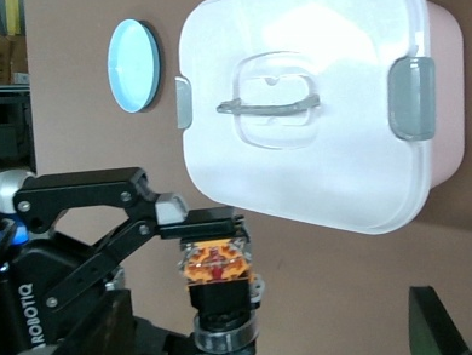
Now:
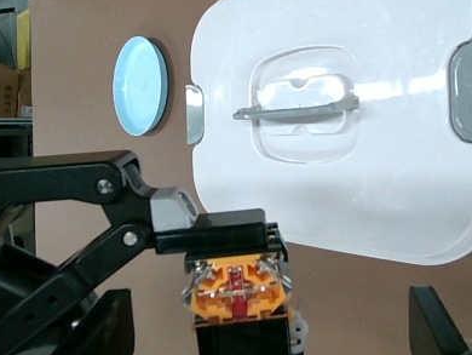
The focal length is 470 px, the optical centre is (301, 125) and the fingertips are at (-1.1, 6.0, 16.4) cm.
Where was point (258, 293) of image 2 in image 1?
[228, 264]
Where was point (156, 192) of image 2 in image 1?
[159, 197]
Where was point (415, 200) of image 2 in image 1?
[363, 183]
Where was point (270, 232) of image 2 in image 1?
[237, 222]
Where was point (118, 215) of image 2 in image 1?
[135, 214]
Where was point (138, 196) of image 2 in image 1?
[147, 202]
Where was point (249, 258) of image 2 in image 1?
[223, 241]
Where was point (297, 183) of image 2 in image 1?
[270, 165]
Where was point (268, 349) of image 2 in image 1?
[236, 299]
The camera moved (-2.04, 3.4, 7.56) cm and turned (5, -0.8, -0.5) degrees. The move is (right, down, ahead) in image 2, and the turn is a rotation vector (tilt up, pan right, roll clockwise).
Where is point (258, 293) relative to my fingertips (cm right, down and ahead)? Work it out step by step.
Match in image 1: (228, 264)
Lens distortion: small
With the camera's turn undone = (228, 264) rotated by (-5, 0.8, 0.5) degrees = (231, 309)
Parallax in x = 231 - 258 = -27 px
Pixels from centre = 231 - 301 = -70 px
Depth = (focal length * move right - pixels from centre * move ahead) / parallax = (470 * (-2.04) - (-70) * 7.56) / (-27) = (-958.8 - (-529.2)) / (-27) = -429.6 / (-27) = 15.9 cm
Right of the camera = (x - centre x) * depth / focal length = (258 - 301) * 15.9 / 470 = -1.5 cm
Down from the camera = (y - centre y) * depth / focal length = (293 - 125) * 15.9 / 470 = 5.7 cm
From the fingertips = (right, down, depth) - fingertips = (-1.5, 5.7, 15.9) - (-1.1, 6.0, 16.4) = (-0.4, -0.3, -0.5) cm
If I closed now, would that point be between the fingertips? yes
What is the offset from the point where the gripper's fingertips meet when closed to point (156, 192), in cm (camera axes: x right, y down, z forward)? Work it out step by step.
Match in image 1: (159, 197)
Lens distortion: small
With the camera's turn undone = (159, 197) rotated by (-5, 0.8, 0.5) degrees = (163, 238)
Parallax in y = 238 - 192 = 46 px
Pixels from centre = 238 - 125 = 113 px
Depth = (focal length * move down - pixels from centre * move ahead) / parallax = (470 * 3.4 - 113 * 7.56) / 46 = (1598 - 854.28) / 46 = 743.72 / 46 = 16.2 cm
Right of the camera = (x - centre x) * depth / focal length = (156 - 301) * 16.2 / 470 = -5.0 cm
Down from the camera = (y - centre y) * depth / focal length = (192 - 125) * 16.2 / 470 = 2.3 cm
From the fingertips = (right, down, depth) - fingertips = (-5.0, 2.3, 16.2) - (-1.1, 6.0, 16.4) = (-3.9, -3.7, -0.2) cm
If I closed now, would that point be between the fingertips? no
